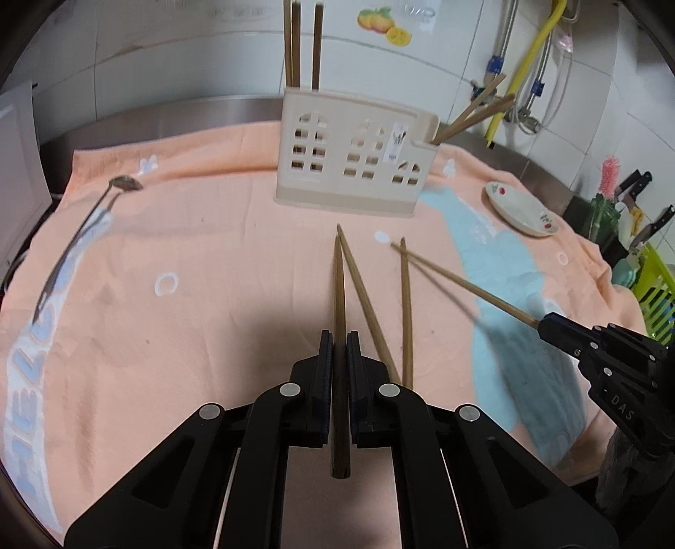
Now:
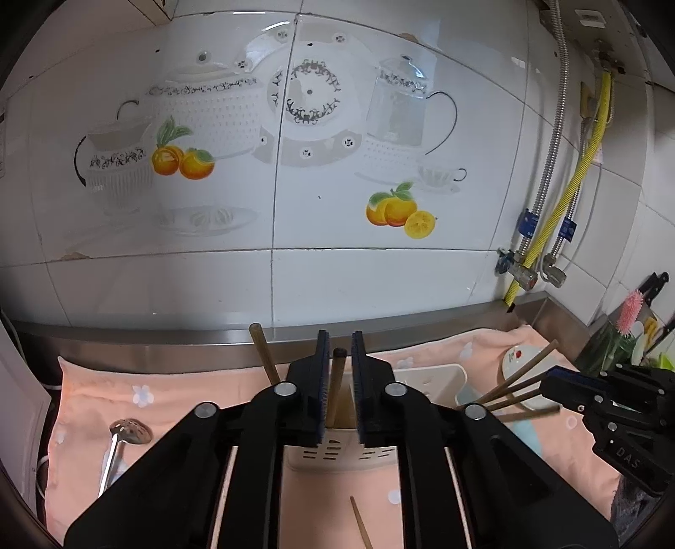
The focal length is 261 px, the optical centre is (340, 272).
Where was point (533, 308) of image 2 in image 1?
[515, 162]
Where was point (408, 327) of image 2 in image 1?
hidden
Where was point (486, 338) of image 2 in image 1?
[468, 161]
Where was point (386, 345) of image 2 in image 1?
hidden
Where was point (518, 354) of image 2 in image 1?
[501, 190]
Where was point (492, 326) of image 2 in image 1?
[473, 153]
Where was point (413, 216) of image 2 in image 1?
[393, 30]
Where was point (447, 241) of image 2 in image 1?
[423, 55]
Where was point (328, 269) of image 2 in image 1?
[327, 52]
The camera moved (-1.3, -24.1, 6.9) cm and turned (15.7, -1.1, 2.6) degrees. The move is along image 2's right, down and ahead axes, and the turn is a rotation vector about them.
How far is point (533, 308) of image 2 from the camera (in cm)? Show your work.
Same point in image 1: (515, 162)
Lens distortion: too large to triangulate
Estimated depth ~ 49.3 cm
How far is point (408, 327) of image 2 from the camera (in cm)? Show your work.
Same point in image 1: hidden, so can't triangulate
Estimated depth ~ 36.6 cm
